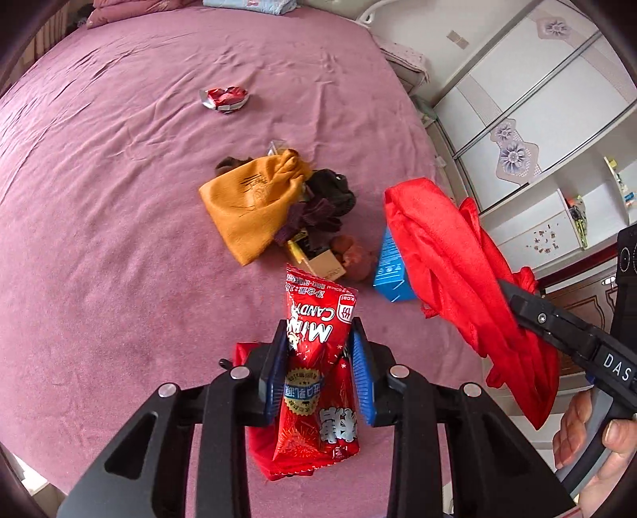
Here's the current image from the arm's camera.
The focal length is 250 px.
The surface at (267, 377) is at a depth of eight centimetres.
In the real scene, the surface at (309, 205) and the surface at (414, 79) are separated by one hundred seventy-four centimetres, point to point.
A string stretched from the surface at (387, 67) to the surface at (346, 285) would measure one hundred one centimetres.
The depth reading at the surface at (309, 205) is twenty-six centimetres.
